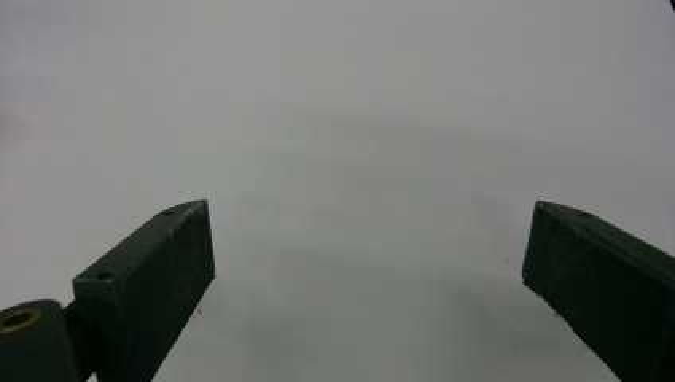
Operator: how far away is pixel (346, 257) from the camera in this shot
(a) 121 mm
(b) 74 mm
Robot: a
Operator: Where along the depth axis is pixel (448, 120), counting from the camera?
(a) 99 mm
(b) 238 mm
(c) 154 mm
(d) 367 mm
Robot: c
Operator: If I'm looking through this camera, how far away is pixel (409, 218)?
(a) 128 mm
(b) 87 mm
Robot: a
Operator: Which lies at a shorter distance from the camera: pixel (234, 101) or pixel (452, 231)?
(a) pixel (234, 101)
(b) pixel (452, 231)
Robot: b
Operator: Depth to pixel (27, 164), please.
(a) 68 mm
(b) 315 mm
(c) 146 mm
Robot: c
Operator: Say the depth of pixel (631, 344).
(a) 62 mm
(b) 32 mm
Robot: a
